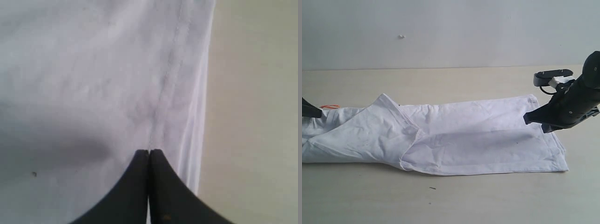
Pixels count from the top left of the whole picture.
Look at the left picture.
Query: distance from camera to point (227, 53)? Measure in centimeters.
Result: 14.7 centimeters
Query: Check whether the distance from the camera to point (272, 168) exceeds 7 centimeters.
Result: yes
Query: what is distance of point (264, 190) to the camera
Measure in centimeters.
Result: 14.4 centimeters
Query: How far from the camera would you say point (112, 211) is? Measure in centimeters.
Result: 6.6 centimeters
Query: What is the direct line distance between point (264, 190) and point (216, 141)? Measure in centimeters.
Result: 4.1 centimeters
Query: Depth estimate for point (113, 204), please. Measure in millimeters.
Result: 70 millimeters
